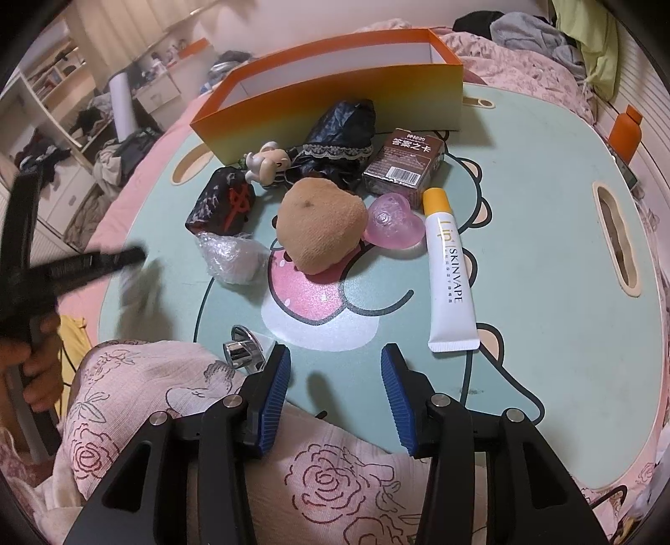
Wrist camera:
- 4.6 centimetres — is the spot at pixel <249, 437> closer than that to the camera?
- no
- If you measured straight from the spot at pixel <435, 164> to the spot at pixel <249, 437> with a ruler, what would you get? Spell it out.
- eighteen centimetres
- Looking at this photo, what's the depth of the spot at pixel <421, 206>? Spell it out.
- sixteen centimetres
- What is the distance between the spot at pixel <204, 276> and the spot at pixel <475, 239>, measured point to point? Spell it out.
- twenty centimetres
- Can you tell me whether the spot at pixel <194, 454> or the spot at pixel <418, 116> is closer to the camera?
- the spot at pixel <194, 454>
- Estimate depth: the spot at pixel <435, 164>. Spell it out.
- fifteen centimetres
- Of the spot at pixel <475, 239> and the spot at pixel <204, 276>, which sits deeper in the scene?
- the spot at pixel <204, 276>
